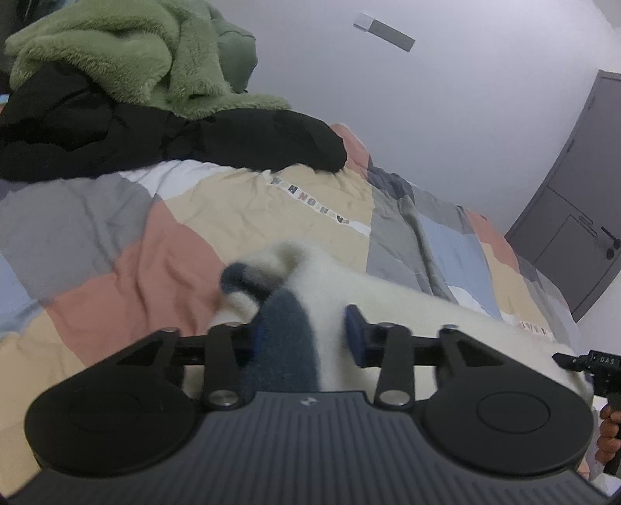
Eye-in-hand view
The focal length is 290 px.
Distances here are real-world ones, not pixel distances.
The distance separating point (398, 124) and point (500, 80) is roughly 30 in.
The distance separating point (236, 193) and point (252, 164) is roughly 4 in.
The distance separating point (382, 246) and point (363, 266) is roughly 3 in.
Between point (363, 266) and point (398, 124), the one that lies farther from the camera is point (398, 124).
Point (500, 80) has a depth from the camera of 51 in.
